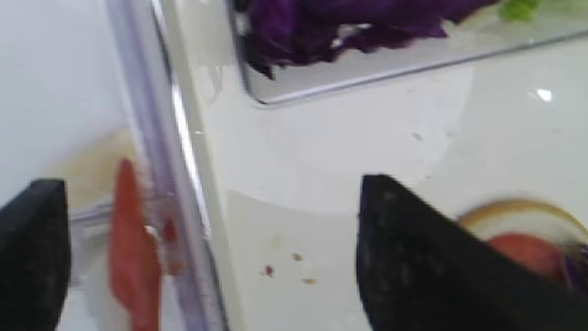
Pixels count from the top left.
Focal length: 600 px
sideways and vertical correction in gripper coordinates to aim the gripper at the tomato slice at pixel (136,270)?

left: 2.9 centimetres; down: 8.6 centimetres

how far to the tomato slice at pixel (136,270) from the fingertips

12.9 centimetres

